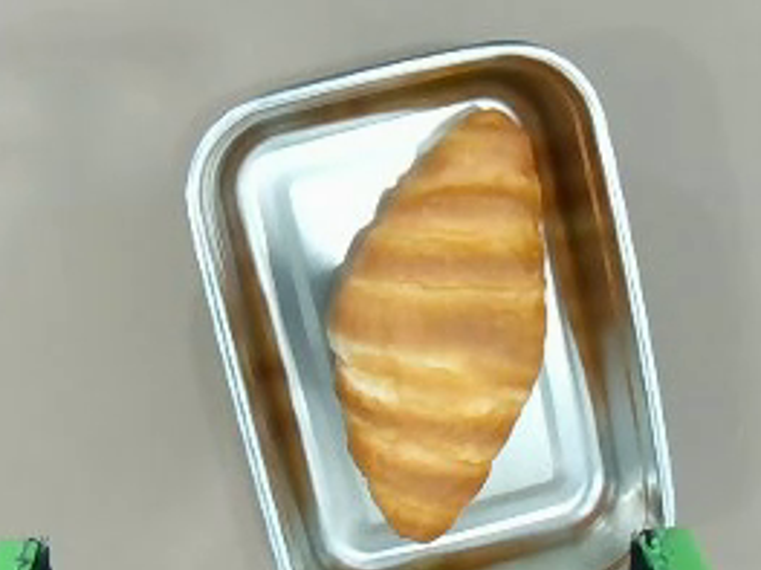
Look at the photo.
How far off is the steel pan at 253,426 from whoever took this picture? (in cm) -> 34.2
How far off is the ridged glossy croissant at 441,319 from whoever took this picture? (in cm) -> 32.0
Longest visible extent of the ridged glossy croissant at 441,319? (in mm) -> 135
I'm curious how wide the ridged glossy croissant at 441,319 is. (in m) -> 0.070
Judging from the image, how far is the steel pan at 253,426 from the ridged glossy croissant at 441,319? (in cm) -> 7.3
